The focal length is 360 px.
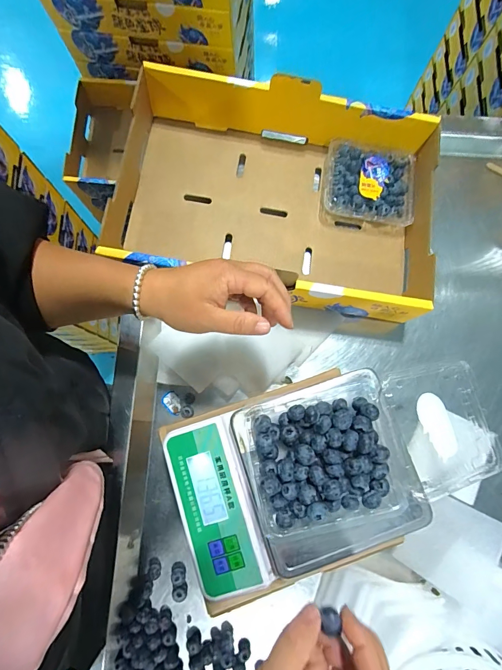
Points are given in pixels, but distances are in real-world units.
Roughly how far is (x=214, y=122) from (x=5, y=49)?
6.489 feet

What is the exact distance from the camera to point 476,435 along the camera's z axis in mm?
464

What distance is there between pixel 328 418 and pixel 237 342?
17.6 centimetres

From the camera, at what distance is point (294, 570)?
1.005 ft

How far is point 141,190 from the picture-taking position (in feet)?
1.65

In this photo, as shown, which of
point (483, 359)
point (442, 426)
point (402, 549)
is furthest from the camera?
point (483, 359)

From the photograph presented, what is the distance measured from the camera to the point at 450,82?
1162 millimetres

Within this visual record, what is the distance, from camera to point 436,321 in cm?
49.6

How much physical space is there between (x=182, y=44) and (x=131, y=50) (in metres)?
0.13

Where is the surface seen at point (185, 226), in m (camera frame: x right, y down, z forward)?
(-0.092, -0.152, 0.501)

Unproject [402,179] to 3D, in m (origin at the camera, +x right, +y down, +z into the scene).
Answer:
(0.214, -0.219, 0.505)

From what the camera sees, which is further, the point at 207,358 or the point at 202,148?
the point at 202,148

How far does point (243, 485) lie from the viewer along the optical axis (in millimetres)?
329

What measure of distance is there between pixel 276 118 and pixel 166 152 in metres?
0.16

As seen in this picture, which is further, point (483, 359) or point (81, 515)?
point (483, 359)

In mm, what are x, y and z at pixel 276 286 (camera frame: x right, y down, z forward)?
(22, -42, 311)

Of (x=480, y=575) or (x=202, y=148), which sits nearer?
(x=480, y=575)

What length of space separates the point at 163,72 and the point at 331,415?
46.5cm

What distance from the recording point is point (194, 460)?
33.7cm

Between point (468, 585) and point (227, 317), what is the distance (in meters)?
0.40

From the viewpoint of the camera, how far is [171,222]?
0.50 metres

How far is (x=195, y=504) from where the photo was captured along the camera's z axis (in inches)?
13.11

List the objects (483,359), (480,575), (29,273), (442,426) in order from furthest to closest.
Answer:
1. (483,359)
2. (480,575)
3. (442,426)
4. (29,273)
